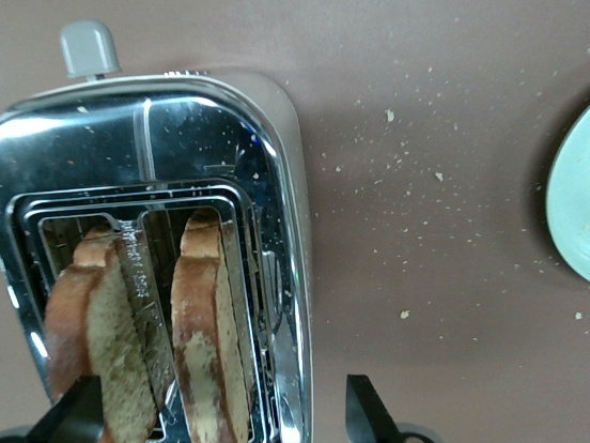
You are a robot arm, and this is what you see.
For the jaws to point directly at the blue plate at x=570, y=177, the camera frame direction is up.
The lateral correction needed for the bread slice at x=92, y=339 is to the left.
The lateral correction needed for the blue plate at x=570, y=177 is to the right.
Measured along the approach axis, the fingertips are short of the blue plate at x=570, y=177 by 16.5cm.
